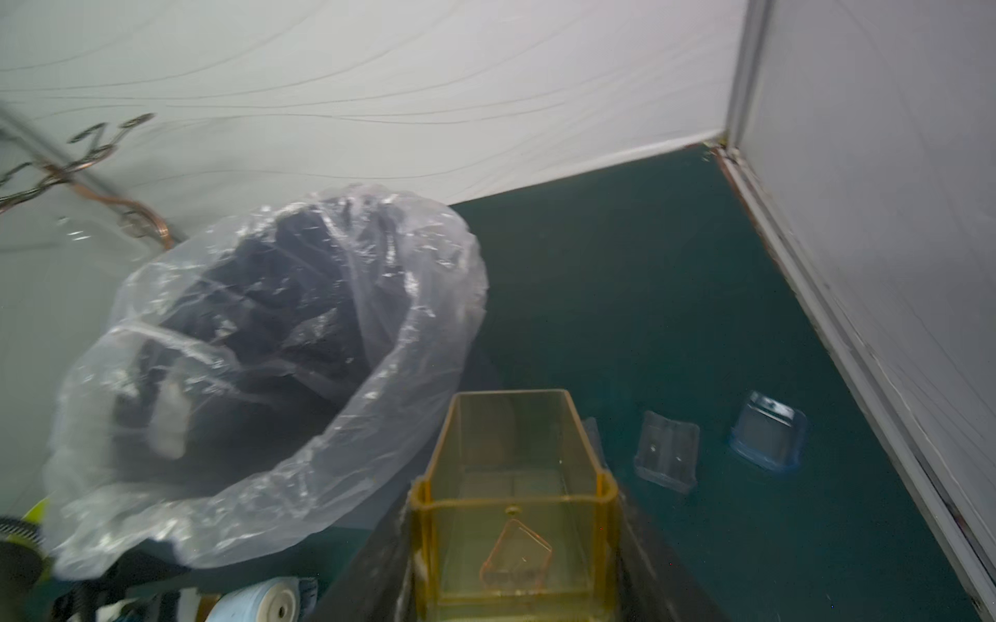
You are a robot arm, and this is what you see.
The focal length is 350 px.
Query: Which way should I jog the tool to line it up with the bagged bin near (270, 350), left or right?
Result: Left.
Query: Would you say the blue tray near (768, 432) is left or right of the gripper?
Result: Right.
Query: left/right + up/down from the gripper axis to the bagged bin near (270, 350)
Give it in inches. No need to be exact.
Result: 9 inches left; 3 inches down.
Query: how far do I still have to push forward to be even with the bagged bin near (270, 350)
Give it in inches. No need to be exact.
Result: 8 inches.
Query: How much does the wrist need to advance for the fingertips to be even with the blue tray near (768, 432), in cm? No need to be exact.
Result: 21 centimeters.
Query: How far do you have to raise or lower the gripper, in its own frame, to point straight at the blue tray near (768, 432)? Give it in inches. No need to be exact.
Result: 8 inches down.
